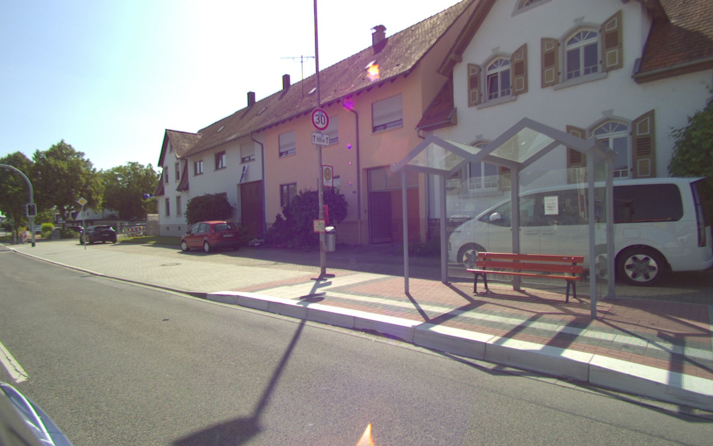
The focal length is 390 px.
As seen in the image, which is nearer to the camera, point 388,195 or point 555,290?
point 555,290

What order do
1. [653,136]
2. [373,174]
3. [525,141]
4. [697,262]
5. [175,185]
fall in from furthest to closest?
[175,185] → [373,174] → [525,141] → [653,136] → [697,262]

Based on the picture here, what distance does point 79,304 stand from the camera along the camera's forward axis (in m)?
7.80

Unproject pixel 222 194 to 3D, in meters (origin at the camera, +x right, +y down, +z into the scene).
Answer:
(-9.82, -2.03, 28.60)

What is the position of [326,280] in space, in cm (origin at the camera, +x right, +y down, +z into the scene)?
(-72, 133, 929)

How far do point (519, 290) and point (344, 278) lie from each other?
3.86 m

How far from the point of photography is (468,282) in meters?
8.68

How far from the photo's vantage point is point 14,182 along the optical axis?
5102 cm

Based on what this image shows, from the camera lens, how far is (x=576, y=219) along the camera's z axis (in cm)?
804

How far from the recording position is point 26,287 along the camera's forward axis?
33.3 ft

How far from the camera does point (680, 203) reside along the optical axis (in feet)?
23.5

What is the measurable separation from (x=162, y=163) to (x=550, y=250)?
126 feet

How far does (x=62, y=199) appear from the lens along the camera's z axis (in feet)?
158

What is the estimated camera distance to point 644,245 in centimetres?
761

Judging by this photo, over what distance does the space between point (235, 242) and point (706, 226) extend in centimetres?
1655

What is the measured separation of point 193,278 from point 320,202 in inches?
260

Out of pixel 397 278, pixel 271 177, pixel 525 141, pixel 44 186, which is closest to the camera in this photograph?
pixel 397 278

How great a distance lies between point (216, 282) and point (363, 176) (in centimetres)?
948

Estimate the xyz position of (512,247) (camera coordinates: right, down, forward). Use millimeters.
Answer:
(3483, 517, 8896)

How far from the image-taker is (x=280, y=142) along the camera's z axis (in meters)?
22.7

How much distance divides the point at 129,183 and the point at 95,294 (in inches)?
2952

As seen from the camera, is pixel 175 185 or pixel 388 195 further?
pixel 175 185

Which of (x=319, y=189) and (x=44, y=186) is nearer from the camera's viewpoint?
(x=319, y=189)
